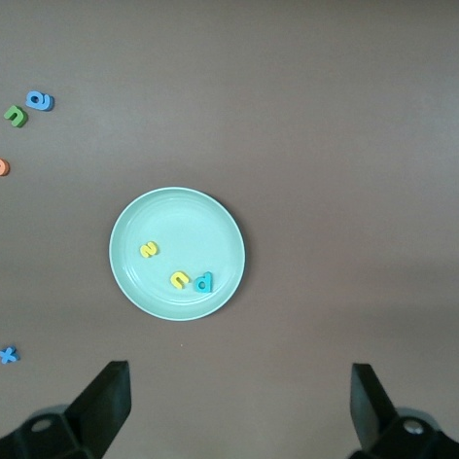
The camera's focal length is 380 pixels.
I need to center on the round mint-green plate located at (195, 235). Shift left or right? To grasp the round mint-green plate located at (195, 235), the jaws have to slide left.
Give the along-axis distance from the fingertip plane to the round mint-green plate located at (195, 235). Counting only the direction the gripper points, the round mint-green plate located at (195, 235) is ahead of the jaw tips by 0.405 m.
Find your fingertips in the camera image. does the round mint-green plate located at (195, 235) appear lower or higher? In the camera image, the round mint-green plate located at (195, 235) appears higher than the fingertips.
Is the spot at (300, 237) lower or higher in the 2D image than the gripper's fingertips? The spot at (300, 237) is higher in the 2D image.
